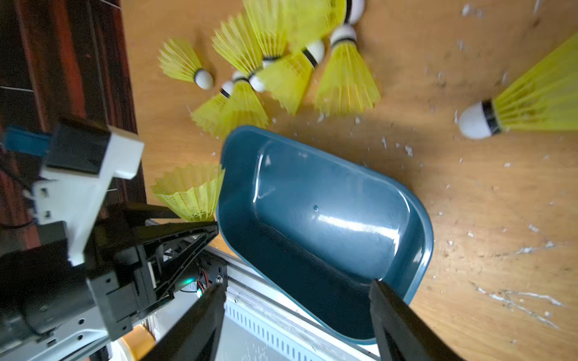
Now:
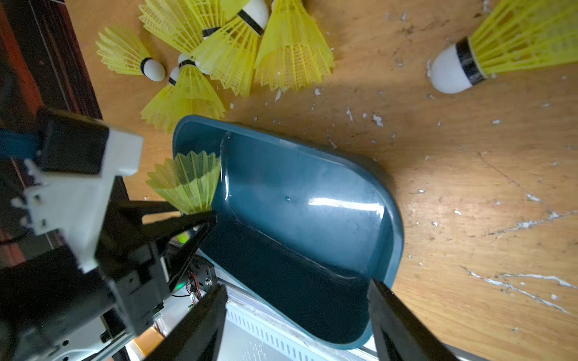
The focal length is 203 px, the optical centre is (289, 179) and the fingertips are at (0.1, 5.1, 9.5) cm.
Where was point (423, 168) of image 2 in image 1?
[444, 194]
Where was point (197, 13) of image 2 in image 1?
[261, 41]
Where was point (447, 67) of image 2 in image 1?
[473, 119]
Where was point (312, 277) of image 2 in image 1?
[330, 282]
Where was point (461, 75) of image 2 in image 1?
[484, 126]
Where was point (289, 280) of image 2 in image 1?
[311, 281]
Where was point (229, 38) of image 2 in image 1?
[292, 69]
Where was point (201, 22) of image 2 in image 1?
[263, 49]
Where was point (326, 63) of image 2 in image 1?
[369, 99]
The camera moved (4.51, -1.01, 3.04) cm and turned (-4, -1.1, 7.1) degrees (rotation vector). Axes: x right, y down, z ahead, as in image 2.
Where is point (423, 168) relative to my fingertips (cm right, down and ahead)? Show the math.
In image 1: (444, 194)
Lens distortion: small
Without the rotation = (444, 194) rotated by (4, 1.1, -7.1) degrees = (450, 160)
Disparity in x = 450 - 423 = 27 px
Pixels from centre = 450 - 289 = 161 px
Depth = (focal length * move right - pixels from centre * move ahead) / disparity = (203 * 4.51 - 161 * 3.04) / 27 = (915.53 - 489.44) / 27 = 426.09 / 27 = 15.8 cm
Right of the camera = (x - centre x) * depth / focal length = (423 - 289) * 15.8 / 203 = 10.4 cm
Down from the camera = (y - centre y) * depth / focal length = (168 - 179) * 15.8 / 203 = -0.9 cm
From the fingertips = (right, down, depth) - fingertips = (10.4, -0.9, 15.8) - (0.1, 5.1, 9.5) = (10.3, -6.0, 6.3) cm
Between the fingers? no
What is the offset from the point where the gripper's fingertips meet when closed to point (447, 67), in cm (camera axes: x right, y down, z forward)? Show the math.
In image 1: (473, 119)
Lens distortion: small
Without the rotation = (473, 119) rotated by (4, 1.1, -7.1) degrees = (475, 78)
Disparity in x = 475 - 447 = 28 px
Pixels from centre = 475 - 289 = 186 px
Depth = (focal length * move right - pixels from centre * move ahead) / disparity = (203 * 4.51 - 186 * 3.04) / 28 = (915.53 - 565.44) / 28 = 350.09 / 28 = 12.5 cm
Right of the camera: about 9.8 cm
Down from the camera: about -6.5 cm
From the fingertips = (right, down, depth) - fingertips = (9.8, -6.5, 12.5) - (0.1, 5.1, 9.5) = (9.7, -11.6, 3.0) cm
Between the fingers? no
